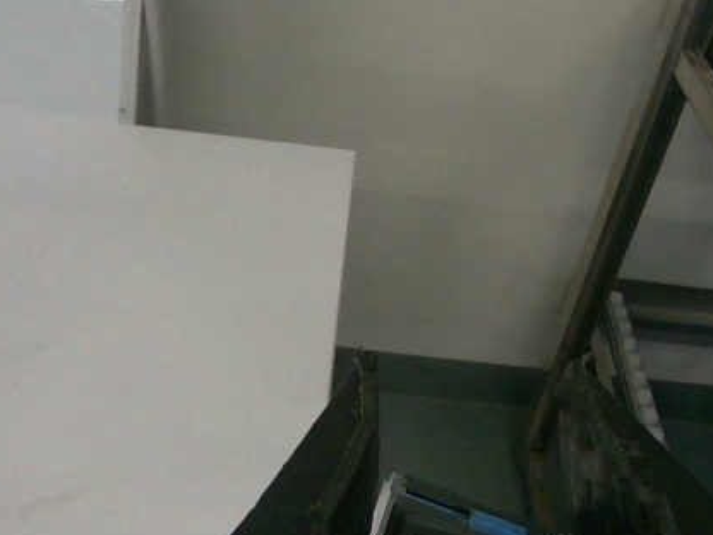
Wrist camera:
- Camera-to-point at 211,220 range?
- I'd say 63.3 centimetres.
- Camera-to-point at 652,112 range?
- I'd say 87.5 centimetres.
- Camera-to-point at 595,407 range?
- I'd say 8.7 centimetres.
- Camera-to-point at 232,366 range?
- I'd say 49.6 centimetres.
- Camera-to-point at 227,342 range?
- I'd say 51.4 centimetres.
- Camera-to-point at 285,367 range?
- I'd say 49.9 centimetres.
- Q: distance between the point at 211,220 and the point at 227,342?
- My estimate is 15.8 centimetres.
